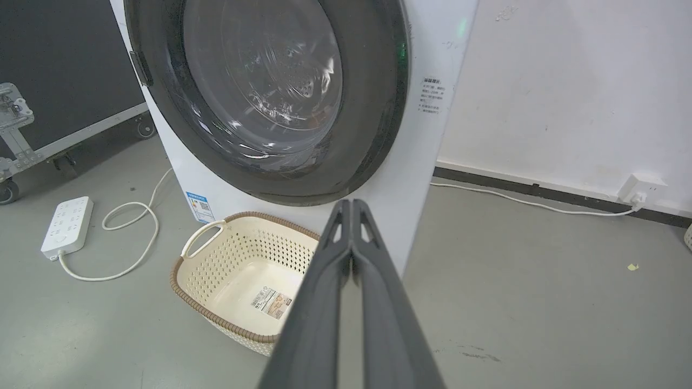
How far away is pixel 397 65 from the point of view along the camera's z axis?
1.038 feet

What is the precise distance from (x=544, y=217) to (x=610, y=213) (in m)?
0.256

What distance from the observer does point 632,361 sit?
523 millimetres

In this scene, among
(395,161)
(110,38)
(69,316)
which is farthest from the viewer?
(110,38)

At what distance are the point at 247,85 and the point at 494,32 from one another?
2.276 feet

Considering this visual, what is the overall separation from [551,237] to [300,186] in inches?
31.55

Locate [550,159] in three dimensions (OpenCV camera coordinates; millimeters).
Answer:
(684, -111, 860)

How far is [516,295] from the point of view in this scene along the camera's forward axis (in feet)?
2.137

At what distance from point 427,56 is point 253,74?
31.4 cm

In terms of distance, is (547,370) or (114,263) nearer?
(547,370)

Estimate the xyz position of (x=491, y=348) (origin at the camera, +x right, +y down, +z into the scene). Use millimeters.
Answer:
(313, 335, 553)

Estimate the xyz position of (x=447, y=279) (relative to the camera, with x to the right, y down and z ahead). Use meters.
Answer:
(0.268, 0.228, 0.688)

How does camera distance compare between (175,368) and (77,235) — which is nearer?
(175,368)

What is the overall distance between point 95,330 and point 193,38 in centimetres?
65.1

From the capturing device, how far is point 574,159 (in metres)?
0.837

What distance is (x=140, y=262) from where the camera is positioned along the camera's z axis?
69.9cm

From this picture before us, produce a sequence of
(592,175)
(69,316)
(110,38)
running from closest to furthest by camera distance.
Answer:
(69,316)
(592,175)
(110,38)

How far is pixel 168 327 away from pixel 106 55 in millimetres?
1052

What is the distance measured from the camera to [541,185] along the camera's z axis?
90.6 cm

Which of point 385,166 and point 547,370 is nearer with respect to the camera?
point 385,166

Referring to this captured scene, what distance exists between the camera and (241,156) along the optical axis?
1.721 ft

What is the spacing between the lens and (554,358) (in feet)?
1.756

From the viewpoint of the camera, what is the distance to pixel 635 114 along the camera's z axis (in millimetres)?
721
